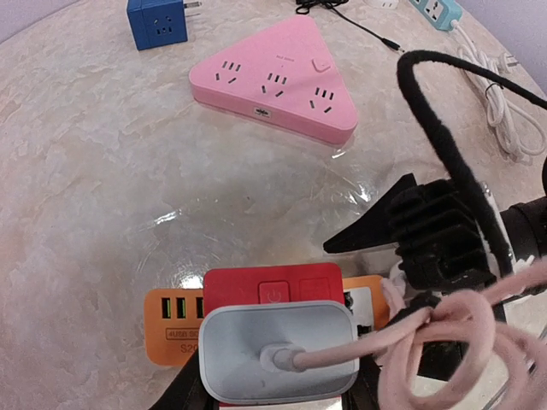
Prompt: The grey-white plug @ x=278, y=354 closer than the red socket block @ x=273, y=286? Return a boolean.
Response: True

Prompt: Depth reading at the spot at x=42, y=171? Answer in mm.
Response: 223

Prompt: i need the depth for the spot at x=214, y=212
Answer in mm.
Response: 227

Prompt: The spot at x=66, y=389 is how far from the camera? Answer in mm.
Response: 162

Prompt: How far away from the viewer does the spot at x=37, y=351 sit? Answer in mm.
Response: 168

Prompt: How much extra distance from the camera does the spot at x=69, y=58 have compared with the spot at x=55, y=294? Answer in mm.
Response: 89

Prompt: Along the viewing direction, how far away is the spot at x=314, y=308? Answer in mm.
Response: 79

Prompt: The grey-white plug @ x=278, y=354 from the red socket block @ x=273, y=286, distance? Answer in mm.
Response: 49

